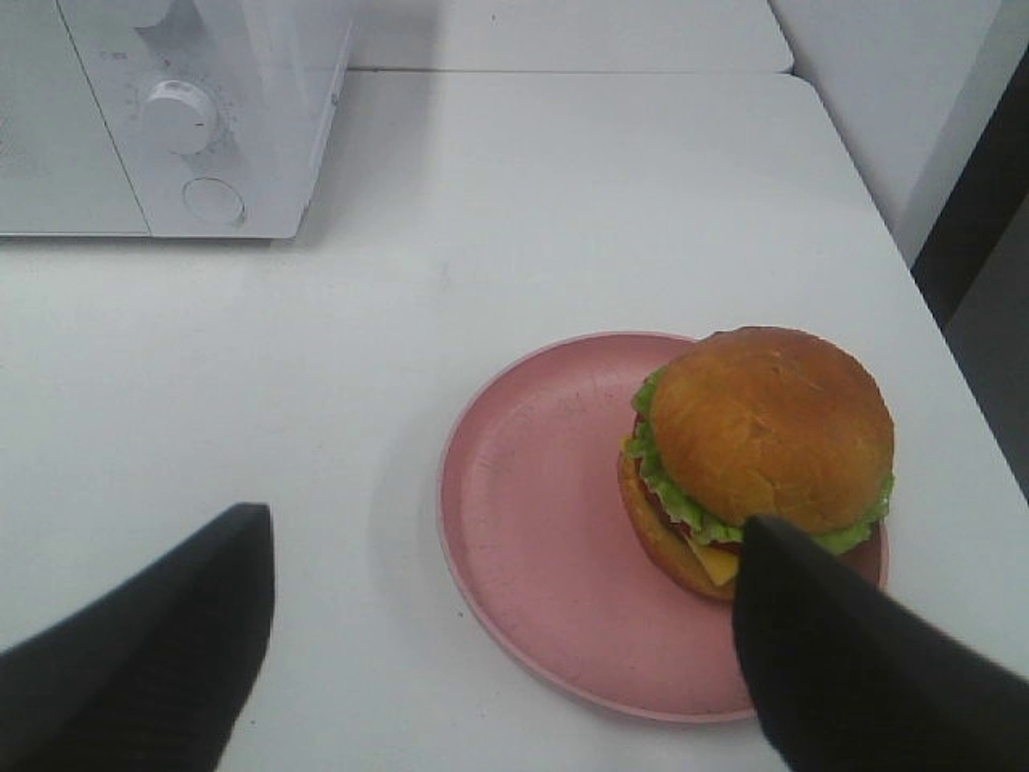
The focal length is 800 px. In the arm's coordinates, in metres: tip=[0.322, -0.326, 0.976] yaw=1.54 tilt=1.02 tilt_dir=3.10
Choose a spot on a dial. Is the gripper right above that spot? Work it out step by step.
Dial: at (180, 111)
Going straight down, the gripper lands: below the picture
Error right in the picture ~ -0.175 m
Error up in the picture ~ 0.329 m
Picture right, in the arm's axes = (cos(yaw), sin(yaw)) = (cos(1.54), sin(1.54)) = (0.031, 1.000)
Picture up, in the arm's axes = (-sin(yaw), cos(yaw)) = (-1.000, 0.031)
Move = error right * picture right + error up * picture up = -0.175 * (0.031, 1.000) + 0.329 * (-1.000, 0.031) = (-0.334, -0.165) m
Target = tip + move = (0.322, -0.326) + (-0.334, -0.165) = (-0.012, -0.491) m
Length of the move = sqrt((-0.334)**2 + (-0.165)**2) = 0.373 m
Lined up (within 0.02 m)? 0.373 >= 0.02, so no
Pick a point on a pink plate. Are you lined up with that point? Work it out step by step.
Pink plate: at (552, 570)
Going straight down, the gripper lands: below the picture
Error right in the picture ~ 0.021 m
Error up in the picture ~ 0.106 m
Picture right, in the arm's axes = (cos(yaw), sin(yaw)) = (cos(1.54), sin(1.54)) = (0.031, 1.000)
Picture up, in the arm's axes = (-sin(yaw), cos(yaw)) = (-1.000, 0.031)
Move = error right * picture right + error up * picture up = 0.021 * (0.031, 1.000) + 0.106 * (-1.000, 0.031) = (-0.105, 0.024) m
Target = tip + move = (0.322, -0.326) + (-0.105, 0.024) = (0.217, -0.302) m
Length of the move = sqrt((-0.105)**2 + 0.024**2) = 0.108 m
Lined up (within 0.02 m)? 0.108 >= 0.02, so no
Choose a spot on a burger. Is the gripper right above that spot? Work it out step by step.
Burger: at (766, 422)
Going straight down, the gripper lands: below the picture
Error right in the picture ~ 0.091 m
Error up in the picture ~ 0.118 m
Picture right, in the arm's axes = (cos(yaw), sin(yaw)) = (cos(1.54), sin(1.54)) = (0.031, 1.000)
Picture up, in the arm's axes = (-sin(yaw), cos(yaw)) = (-1.000, 0.031)
Move = error right * picture right + error up * picture up = 0.091 * (0.031, 1.000) + 0.118 * (-1.000, 0.031) = (-0.115, 0.095) m
Target = tip + move = (0.322, -0.326) + (-0.115, 0.095) = (0.207, -0.231) m
Length of the move = sqrt((-0.115)**2 + 0.095**2) = 0.149 m
Lined up (within 0.02 m)? 0.149 >= 0.02, so no
